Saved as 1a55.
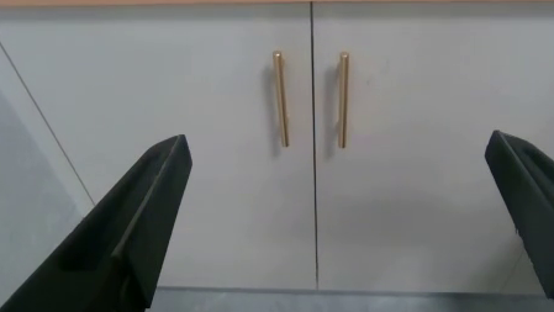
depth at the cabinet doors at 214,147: 60.7 centimetres
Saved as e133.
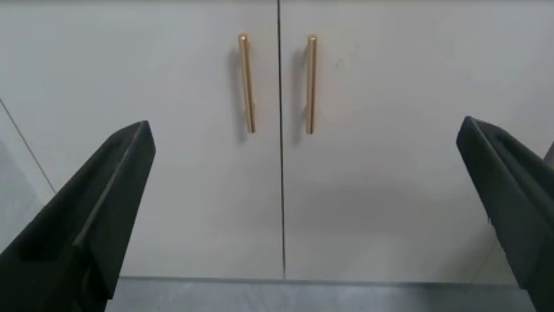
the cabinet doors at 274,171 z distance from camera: 64.7 centimetres
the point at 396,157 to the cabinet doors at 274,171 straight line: 18.5 centimetres
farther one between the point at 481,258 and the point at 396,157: The point at 481,258
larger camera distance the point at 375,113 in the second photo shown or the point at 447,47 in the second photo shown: The point at 375,113 in the second photo shown
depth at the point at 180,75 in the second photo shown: 52.3 centimetres
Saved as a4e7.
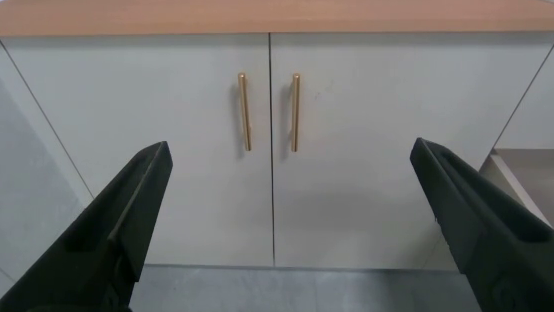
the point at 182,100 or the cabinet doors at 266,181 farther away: The cabinet doors at 266,181
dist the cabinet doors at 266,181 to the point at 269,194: 3.9 centimetres
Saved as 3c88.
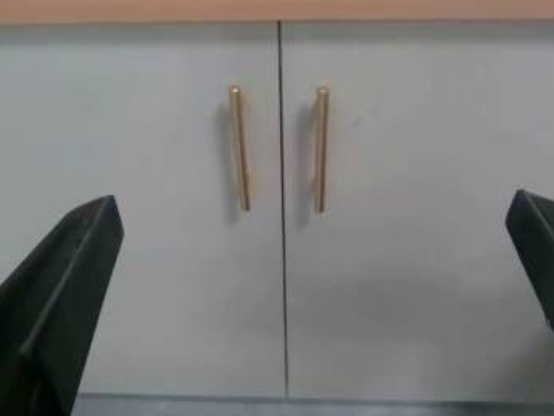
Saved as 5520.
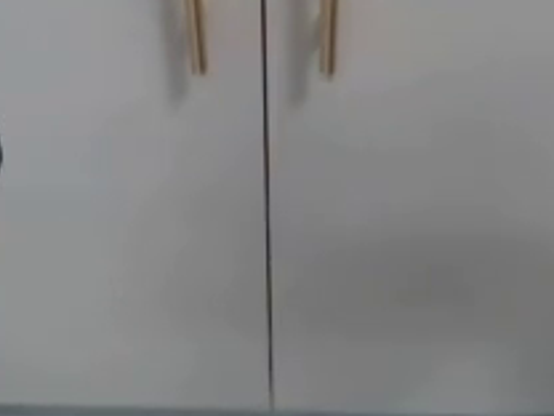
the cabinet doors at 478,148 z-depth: 60.7 centimetres
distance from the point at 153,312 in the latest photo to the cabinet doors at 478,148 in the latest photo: 31.3 centimetres
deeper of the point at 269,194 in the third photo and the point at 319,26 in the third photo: The point at 269,194 in the third photo
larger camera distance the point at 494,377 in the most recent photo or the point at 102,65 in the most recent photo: The point at 494,377 in the most recent photo
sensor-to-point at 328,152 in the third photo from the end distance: 59.2 centimetres
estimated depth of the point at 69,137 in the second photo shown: 60.5 centimetres
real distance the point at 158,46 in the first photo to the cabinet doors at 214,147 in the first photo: 16.7 centimetres
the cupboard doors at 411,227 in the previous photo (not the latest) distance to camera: 60.3 centimetres
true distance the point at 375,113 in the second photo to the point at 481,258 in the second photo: 43.9 centimetres
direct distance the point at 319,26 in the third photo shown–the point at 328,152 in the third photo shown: 23.4 centimetres
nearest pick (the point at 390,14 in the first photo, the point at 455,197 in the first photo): The point at 390,14 in the first photo
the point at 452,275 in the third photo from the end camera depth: 96.0 centimetres
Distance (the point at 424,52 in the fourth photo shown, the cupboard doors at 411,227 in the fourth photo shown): 21.3 centimetres
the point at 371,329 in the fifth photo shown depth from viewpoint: 76.4 centimetres
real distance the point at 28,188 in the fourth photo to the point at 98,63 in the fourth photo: 18.5 centimetres
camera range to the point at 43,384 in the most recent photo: 83.2 centimetres
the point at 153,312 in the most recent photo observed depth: 75.0 centimetres
